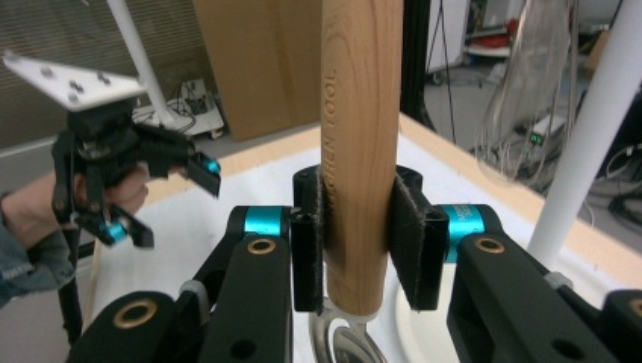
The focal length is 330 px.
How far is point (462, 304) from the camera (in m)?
0.068
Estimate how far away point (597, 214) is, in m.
1.222
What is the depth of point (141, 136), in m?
0.311
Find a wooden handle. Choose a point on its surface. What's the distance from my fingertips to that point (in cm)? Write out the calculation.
Where the fingertips would meet: pixel (347, 200), depth ≈ 11.2 cm
Wooden handle: pixel (362, 21), depth ≈ 7.9 cm
Ahead = object depth - fingertip depth = 7.9 - 11.2 = -3.3 cm
Right of the fingertips ≈ 0.1 cm
Down from the fingertips ≈ -4.5 cm
Total distance = √(ahead² + right² + down²) = √((-3.3)² + 0.1² + (-4.5)²) = 5.6 cm
